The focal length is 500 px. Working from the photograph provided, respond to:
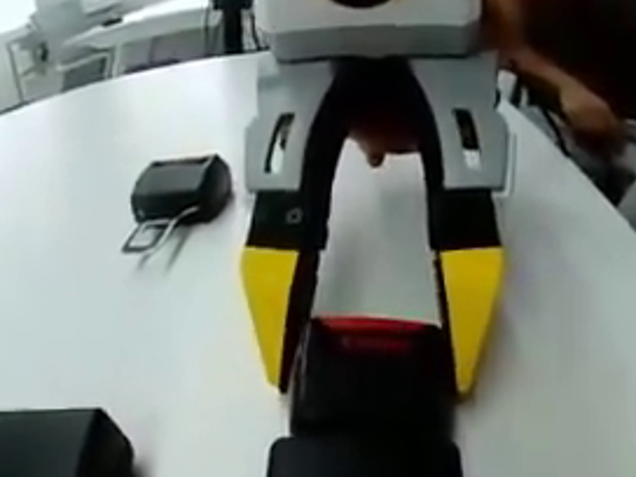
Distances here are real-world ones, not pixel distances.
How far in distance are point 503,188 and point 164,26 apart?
6.552 feet

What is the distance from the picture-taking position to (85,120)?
1.697 ft

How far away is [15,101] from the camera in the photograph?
158.65 inches

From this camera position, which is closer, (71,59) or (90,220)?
(90,220)

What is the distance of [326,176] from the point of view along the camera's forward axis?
7.75 inches

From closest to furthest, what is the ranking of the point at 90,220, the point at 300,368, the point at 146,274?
1. the point at 300,368
2. the point at 146,274
3. the point at 90,220

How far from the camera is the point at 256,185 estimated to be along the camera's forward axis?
18.5cm

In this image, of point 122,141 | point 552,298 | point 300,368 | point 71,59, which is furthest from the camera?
point 71,59

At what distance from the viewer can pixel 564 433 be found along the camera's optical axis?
14.9 cm

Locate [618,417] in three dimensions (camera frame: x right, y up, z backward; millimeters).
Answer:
(114, -60, -153)

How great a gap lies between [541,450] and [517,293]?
0.277ft

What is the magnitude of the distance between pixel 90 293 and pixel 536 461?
216mm

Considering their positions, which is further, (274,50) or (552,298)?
(552,298)

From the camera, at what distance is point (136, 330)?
0.675 ft

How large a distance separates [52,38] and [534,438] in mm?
2535

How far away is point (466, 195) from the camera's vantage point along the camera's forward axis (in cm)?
16.8

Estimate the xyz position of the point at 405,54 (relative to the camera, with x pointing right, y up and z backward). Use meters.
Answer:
(0.032, 0.075, -0.186)

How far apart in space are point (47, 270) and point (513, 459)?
0.844ft

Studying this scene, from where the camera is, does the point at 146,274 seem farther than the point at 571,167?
No

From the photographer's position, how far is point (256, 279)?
0.564 feet

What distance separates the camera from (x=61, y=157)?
0.421m

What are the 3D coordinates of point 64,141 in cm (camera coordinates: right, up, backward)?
(-25.7, 11.9, -46.4)

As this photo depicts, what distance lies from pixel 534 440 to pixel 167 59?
2.776m
